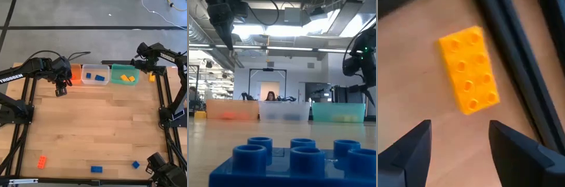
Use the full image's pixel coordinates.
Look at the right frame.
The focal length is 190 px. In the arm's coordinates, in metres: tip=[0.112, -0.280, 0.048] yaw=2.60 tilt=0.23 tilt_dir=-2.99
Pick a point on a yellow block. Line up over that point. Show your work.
Yellow block: at (469, 69)
Going straight down, the gripper lands at: (444, 101)
Gap right in the image: about 0.016 m
Gap up in the image: about 0.030 m
Image right, in the arm's axes = (cos(yaw), sin(yaw)) = (cos(2.60), sin(2.60)) = (-0.857, 0.516)
Image up, in the arm's axes = (-sin(yaw), cos(yaw)) = (-0.516, -0.857)
Move = gap right * image right + gap up * image up = 0.016 * (-0.857, 0.516) + 0.030 * (-0.516, -0.857) = (-0.029, -0.017) m
Target = tip + move = (0.112, -0.280) + (-0.029, -0.017) = (0.083, -0.297) m
Distance to move = sqrt((-0.029)^2 + (-0.017)^2) = 0.034 m
Lined up to begin with (within 0.02 m)? 0.034 >= 0.02, so no
